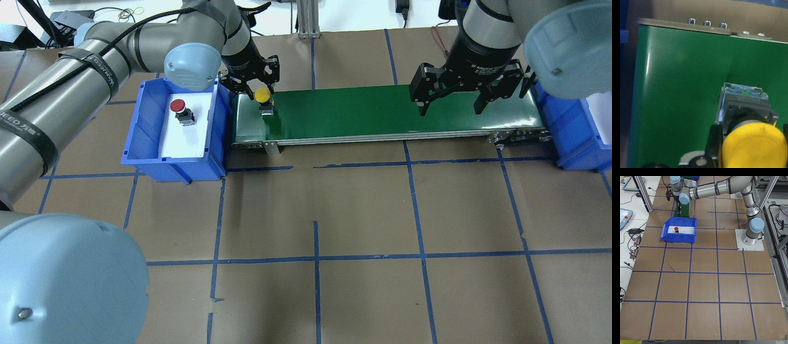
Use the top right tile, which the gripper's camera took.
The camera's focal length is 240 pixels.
Input: How far is the yellow button at (754, 151) from where the picture was taken? Tell me briefly.
Output: Approximately 12.7 cm.
